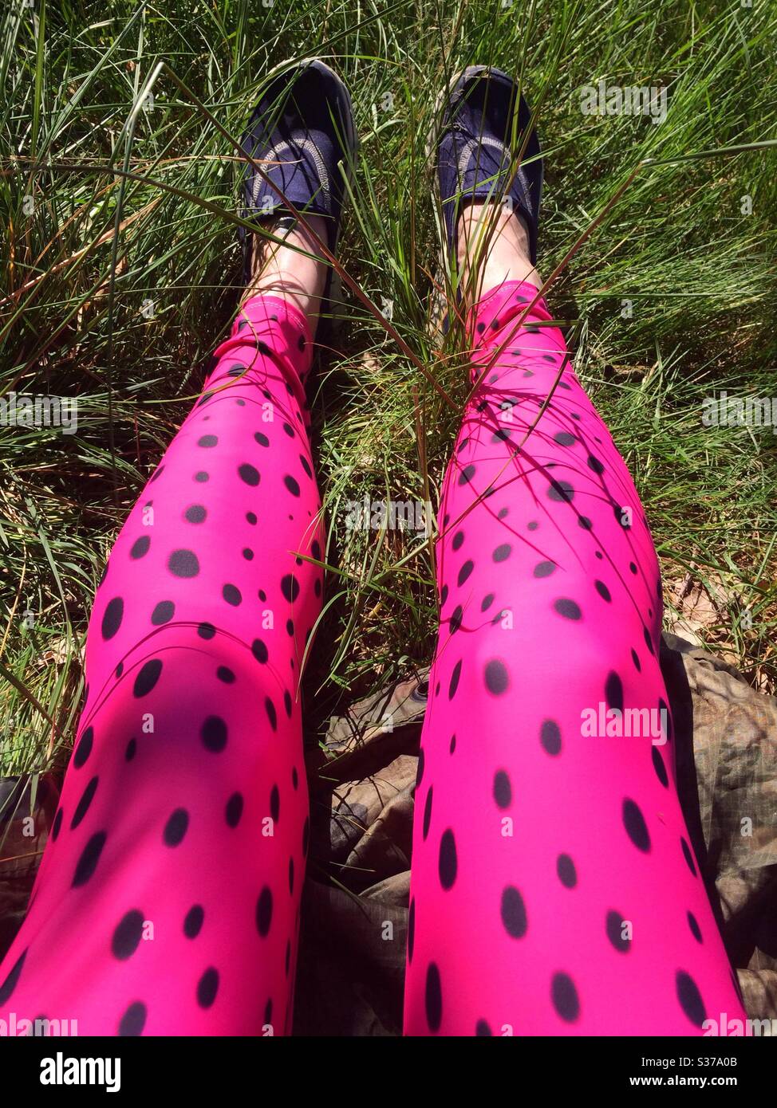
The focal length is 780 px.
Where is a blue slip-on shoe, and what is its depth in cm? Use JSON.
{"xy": [299, 153], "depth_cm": 65.6}
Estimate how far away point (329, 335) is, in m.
0.624
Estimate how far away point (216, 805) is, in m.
0.360
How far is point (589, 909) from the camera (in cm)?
34.1
